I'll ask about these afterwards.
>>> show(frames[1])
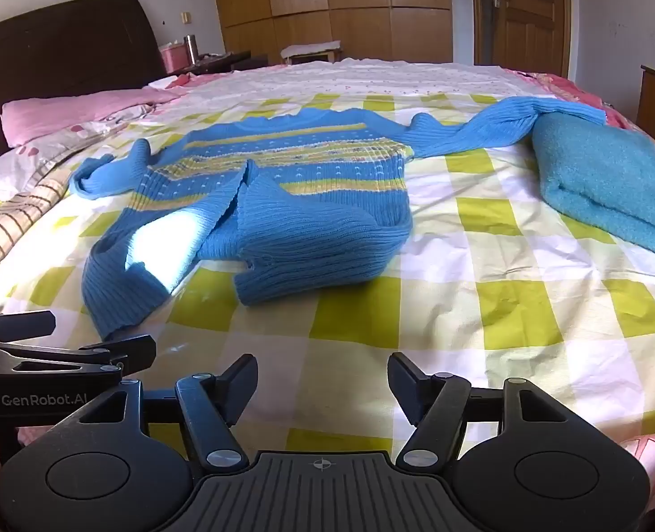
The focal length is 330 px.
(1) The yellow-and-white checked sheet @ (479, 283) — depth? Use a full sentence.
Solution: From the viewpoint of this photo, the yellow-and-white checked sheet @ (479, 283) is 22.5 centimetres away.
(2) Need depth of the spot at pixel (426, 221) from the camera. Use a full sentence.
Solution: Along the camera's viewing axis, the spot at pixel (426, 221) is 28.7 centimetres out.
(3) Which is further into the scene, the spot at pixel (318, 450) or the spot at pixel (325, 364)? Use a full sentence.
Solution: Between the spot at pixel (318, 450) and the spot at pixel (325, 364), the more distant from the lens is the spot at pixel (325, 364).
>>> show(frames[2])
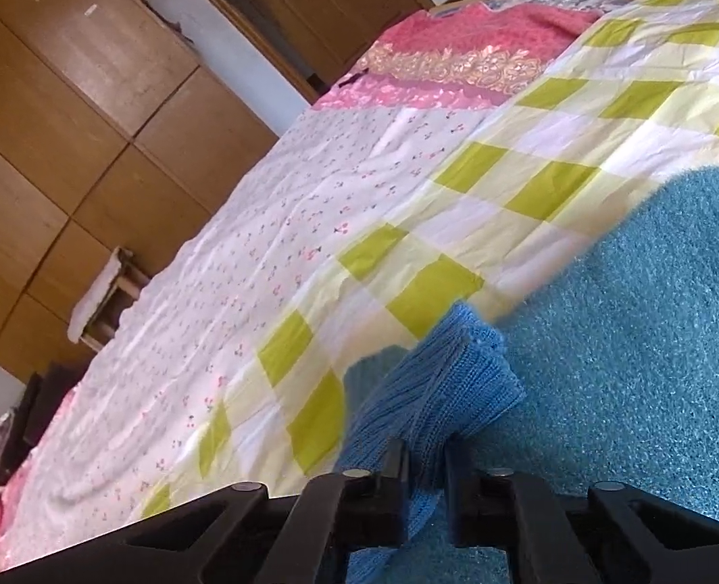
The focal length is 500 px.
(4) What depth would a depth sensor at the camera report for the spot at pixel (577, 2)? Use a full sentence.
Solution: The distance between the lens and the spot at pixel (577, 2) is 54.8 centimetres.
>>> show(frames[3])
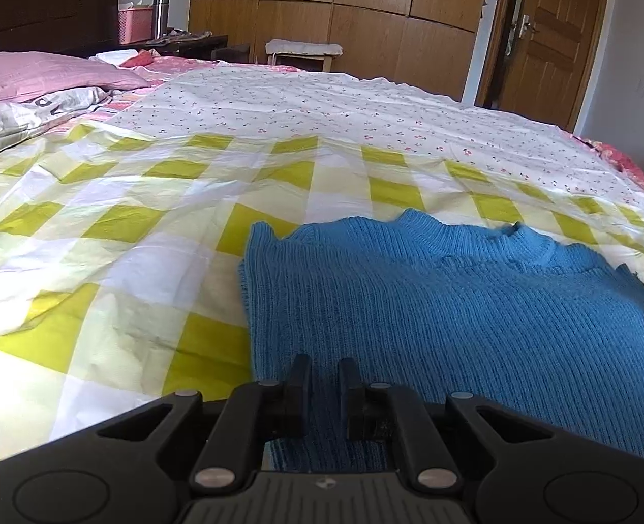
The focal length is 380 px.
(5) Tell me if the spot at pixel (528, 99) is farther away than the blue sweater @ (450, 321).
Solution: Yep.
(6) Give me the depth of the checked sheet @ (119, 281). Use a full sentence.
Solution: The checked sheet @ (119, 281) appears at a camera distance of 20.0 centimetres.
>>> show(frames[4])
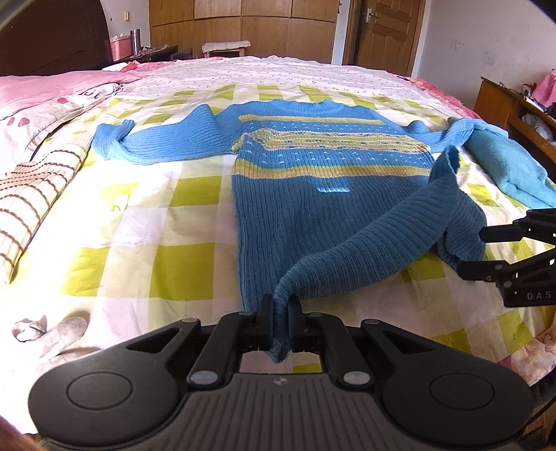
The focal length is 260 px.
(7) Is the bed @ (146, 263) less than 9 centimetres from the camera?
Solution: Nope.
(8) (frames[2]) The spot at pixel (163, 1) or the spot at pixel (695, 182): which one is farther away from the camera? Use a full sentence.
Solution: Between the spot at pixel (163, 1) and the spot at pixel (695, 182), the greater distance from the camera belongs to the spot at pixel (163, 1).
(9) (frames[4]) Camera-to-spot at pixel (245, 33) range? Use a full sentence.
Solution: The distance from the camera to the spot at pixel (245, 33) is 172.2 centimetres.
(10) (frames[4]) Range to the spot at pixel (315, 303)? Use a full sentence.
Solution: The camera sees the spot at pixel (315, 303) at a depth of 20.2 centimetres.
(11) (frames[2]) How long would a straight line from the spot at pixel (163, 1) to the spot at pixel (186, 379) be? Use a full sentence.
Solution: The spot at pixel (163, 1) and the spot at pixel (186, 379) are 232.9 centimetres apart.
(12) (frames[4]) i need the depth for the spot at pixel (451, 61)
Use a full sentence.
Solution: As far as I can tell, the spot at pixel (451, 61) is 177.3 centimetres from the camera.
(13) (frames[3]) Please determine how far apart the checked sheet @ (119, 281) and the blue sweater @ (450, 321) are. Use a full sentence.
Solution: The blue sweater @ (450, 321) lies at a distance from the checked sheet @ (119, 281) of about 19.0 centimetres.
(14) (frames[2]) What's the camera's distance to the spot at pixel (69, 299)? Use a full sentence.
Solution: The camera depth at the spot at pixel (69, 299) is 204.5 centimetres.
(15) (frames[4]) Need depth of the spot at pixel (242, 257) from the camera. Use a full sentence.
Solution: The estimated depth of the spot at pixel (242, 257) from the camera is 21.8 centimetres.
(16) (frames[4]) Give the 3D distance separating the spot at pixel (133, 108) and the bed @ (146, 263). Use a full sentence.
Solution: Measured in 3D, the distance from the spot at pixel (133, 108) to the bed @ (146, 263) is 52.4 centimetres.
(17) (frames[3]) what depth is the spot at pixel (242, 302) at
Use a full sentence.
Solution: The picture puts the spot at pixel (242, 302) at a depth of 21.7 centimetres.
